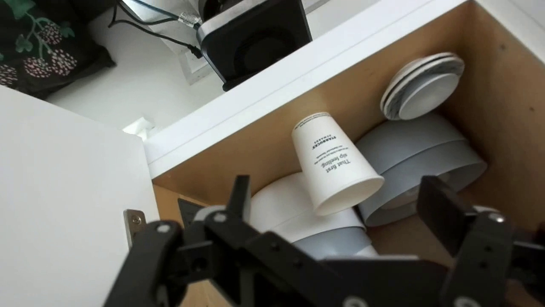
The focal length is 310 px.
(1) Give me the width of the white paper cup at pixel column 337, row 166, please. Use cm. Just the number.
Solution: 6.5
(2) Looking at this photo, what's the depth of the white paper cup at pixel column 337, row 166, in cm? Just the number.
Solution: 31.9
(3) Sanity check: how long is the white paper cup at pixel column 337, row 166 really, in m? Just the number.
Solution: 0.112
